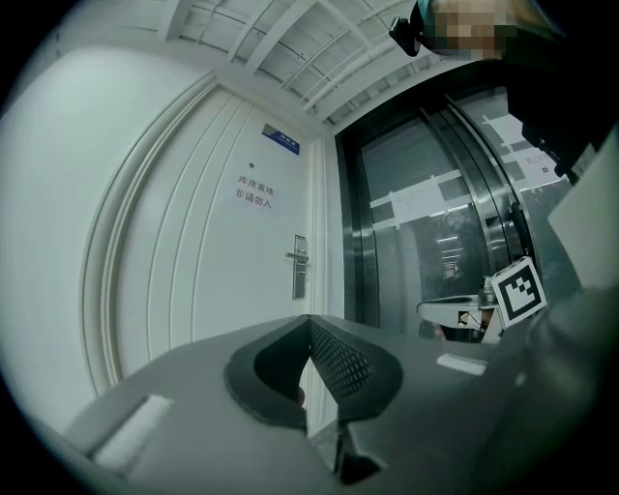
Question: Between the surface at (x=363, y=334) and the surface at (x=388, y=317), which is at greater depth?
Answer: The surface at (x=388, y=317).

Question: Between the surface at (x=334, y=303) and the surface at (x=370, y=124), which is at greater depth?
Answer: The surface at (x=370, y=124).

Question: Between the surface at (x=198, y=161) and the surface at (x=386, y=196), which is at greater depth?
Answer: The surface at (x=386, y=196).

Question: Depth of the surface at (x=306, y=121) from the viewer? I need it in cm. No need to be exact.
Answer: Approximately 105 cm.

